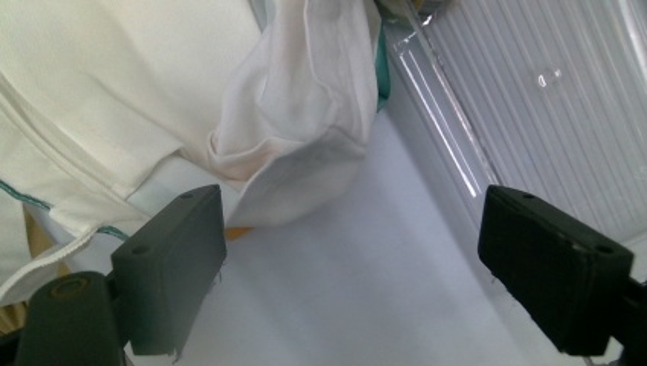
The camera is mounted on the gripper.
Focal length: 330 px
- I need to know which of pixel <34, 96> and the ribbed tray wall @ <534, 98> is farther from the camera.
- The ribbed tray wall @ <534, 98>
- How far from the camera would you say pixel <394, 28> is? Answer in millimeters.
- 202 mm
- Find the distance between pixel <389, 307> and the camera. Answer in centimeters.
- 24.2 cm
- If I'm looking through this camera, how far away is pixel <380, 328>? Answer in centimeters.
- 24.5 cm
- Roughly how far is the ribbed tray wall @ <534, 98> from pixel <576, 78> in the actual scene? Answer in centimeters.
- 2.7 cm
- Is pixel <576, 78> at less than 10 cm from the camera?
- No
